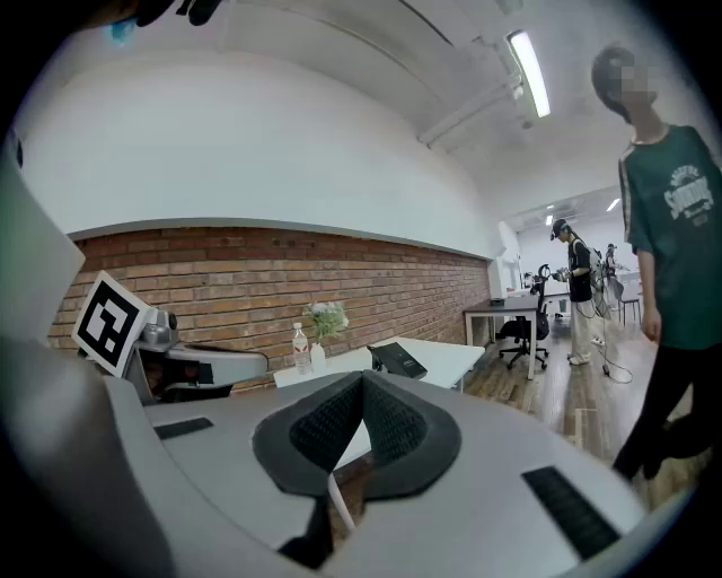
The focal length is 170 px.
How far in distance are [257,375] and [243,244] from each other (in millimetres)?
787

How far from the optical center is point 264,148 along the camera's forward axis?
0.653m

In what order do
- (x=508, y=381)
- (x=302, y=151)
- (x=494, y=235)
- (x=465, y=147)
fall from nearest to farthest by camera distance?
1. (x=302, y=151)
2. (x=508, y=381)
3. (x=465, y=147)
4. (x=494, y=235)

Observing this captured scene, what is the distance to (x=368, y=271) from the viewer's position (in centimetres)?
111.0

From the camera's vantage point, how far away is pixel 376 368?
661 mm

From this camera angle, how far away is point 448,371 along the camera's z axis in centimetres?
55.8

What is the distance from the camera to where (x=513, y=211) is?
217.3cm

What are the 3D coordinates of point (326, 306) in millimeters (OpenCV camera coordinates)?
(-157, 85, 752)

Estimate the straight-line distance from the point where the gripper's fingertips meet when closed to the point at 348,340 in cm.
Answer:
89.9

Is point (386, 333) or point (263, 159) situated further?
point (386, 333)

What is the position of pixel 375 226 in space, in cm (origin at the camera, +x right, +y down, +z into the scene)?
(8.2, -37.2, 99.8)

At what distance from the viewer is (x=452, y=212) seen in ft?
5.580

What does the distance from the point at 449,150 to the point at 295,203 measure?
2710mm

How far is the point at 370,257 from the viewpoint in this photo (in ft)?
3.717

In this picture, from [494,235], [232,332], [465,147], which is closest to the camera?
[232,332]

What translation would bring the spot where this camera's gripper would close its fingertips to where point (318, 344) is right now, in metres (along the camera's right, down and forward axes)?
(-0.185, 0.204, 0.622)

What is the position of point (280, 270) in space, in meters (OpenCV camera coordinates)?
(-0.405, -0.086, 0.799)

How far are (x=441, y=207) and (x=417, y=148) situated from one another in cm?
73.8

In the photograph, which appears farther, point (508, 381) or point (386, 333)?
point (508, 381)

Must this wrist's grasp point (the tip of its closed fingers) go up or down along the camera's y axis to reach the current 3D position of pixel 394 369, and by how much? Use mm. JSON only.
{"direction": "down", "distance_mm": 231}

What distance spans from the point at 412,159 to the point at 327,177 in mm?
1081

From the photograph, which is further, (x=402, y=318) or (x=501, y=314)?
(x=501, y=314)

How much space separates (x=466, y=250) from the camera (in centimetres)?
177.6

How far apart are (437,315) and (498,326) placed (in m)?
2.067

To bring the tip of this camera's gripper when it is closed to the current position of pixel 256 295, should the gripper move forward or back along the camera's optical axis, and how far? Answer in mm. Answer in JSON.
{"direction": "forward", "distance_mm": 618}

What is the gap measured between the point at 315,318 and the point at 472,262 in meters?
2.384

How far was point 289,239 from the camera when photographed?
83.8 centimetres
